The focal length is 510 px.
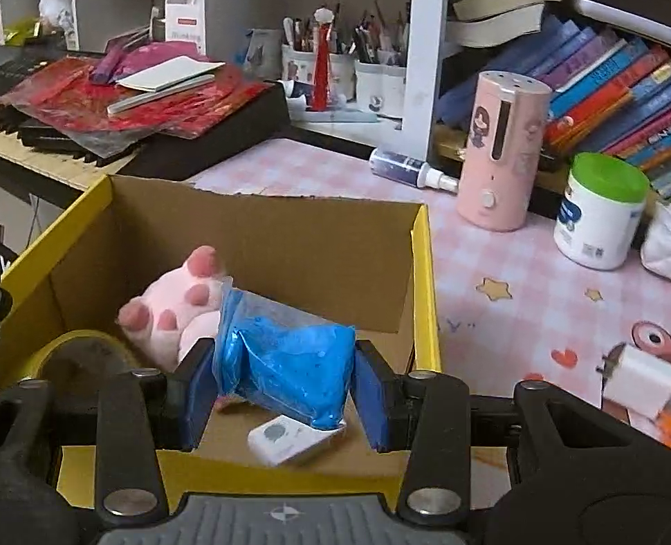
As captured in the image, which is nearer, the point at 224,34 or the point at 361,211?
the point at 361,211

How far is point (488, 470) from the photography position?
0.991ft

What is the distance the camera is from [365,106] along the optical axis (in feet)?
2.794

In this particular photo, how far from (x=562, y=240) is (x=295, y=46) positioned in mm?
591

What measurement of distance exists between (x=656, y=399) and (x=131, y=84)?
767 mm

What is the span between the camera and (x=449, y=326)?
1.427ft

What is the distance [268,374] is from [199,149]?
550mm

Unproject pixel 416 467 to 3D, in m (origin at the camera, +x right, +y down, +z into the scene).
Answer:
(0.012, 0.027, 0.068)

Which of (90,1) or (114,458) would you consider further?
(90,1)

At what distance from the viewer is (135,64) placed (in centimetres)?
77.1

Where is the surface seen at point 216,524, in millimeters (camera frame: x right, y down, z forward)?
(-13, 30, 54)

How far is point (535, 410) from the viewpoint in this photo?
8.4 cm

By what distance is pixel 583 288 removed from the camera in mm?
490

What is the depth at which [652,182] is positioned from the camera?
0.605 metres

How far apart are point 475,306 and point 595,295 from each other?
141 mm

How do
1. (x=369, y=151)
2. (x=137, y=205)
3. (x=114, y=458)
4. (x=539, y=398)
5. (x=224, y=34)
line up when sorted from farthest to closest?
(x=224, y=34) → (x=369, y=151) → (x=137, y=205) → (x=539, y=398) → (x=114, y=458)

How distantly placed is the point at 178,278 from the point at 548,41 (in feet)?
1.809

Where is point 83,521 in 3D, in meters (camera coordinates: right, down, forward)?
(-0.030, 0.031, 0.053)

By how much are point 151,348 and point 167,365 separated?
15 mm

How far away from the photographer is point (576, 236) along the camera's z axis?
1.679ft

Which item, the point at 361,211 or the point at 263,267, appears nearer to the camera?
the point at 361,211

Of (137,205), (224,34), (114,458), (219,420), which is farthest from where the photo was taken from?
(224,34)

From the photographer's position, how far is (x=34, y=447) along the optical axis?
65 millimetres
